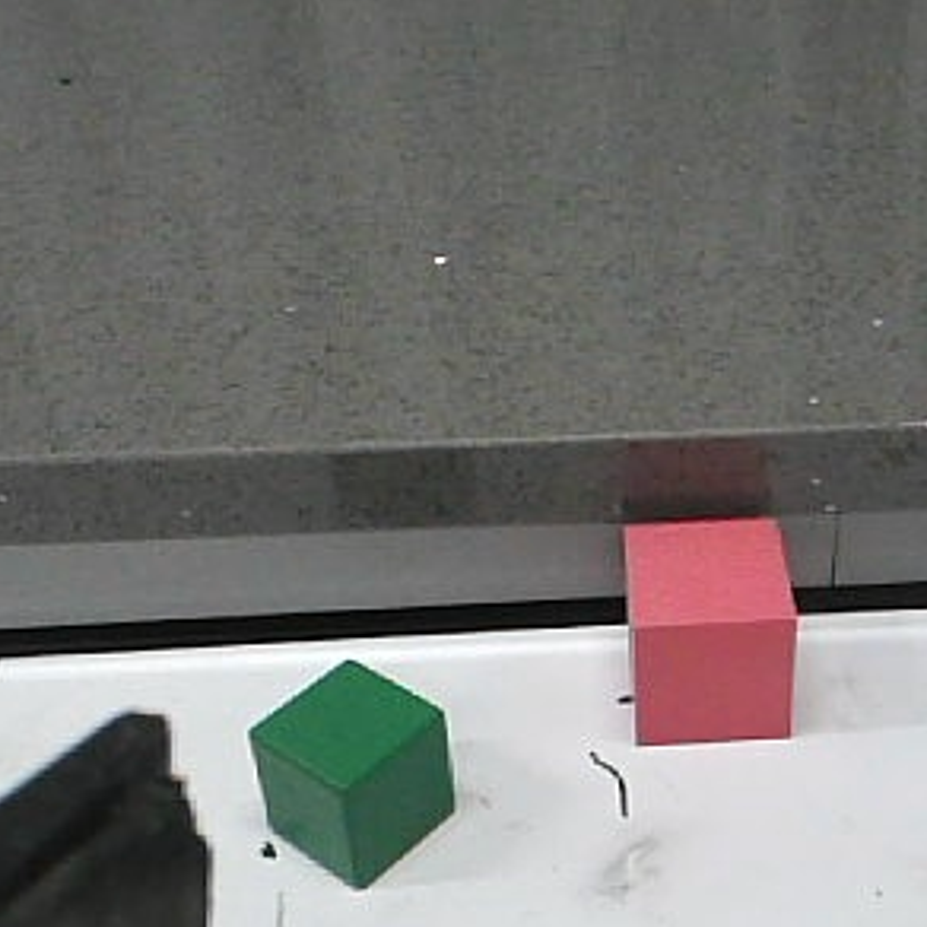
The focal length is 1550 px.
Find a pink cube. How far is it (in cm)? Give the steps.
Position in the image: (709, 579)
Edge pixels: (707, 520), (718, 739)
Span in pixels = sqrt((718 - 707)^2 + (739 - 520)^2) = 219 px
Real span: about 8.2 cm
Distance from the camera = focal length * real span / span in pixels = 1550 * 8.2 / 219 = 58.0 cm
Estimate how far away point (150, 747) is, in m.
0.103
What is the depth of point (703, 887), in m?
0.528
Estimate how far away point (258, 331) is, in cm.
65.6
